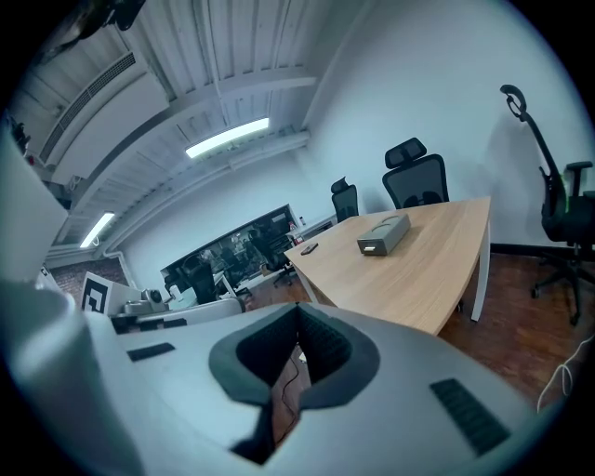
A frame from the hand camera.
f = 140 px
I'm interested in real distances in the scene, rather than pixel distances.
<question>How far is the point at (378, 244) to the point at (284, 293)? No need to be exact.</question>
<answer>205 centimeters</answer>
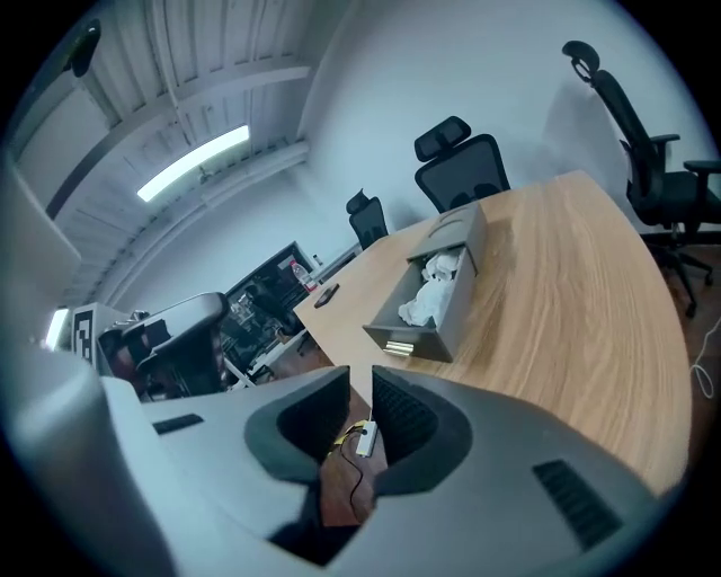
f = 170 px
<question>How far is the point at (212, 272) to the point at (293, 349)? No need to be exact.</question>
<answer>180 centimeters</answer>
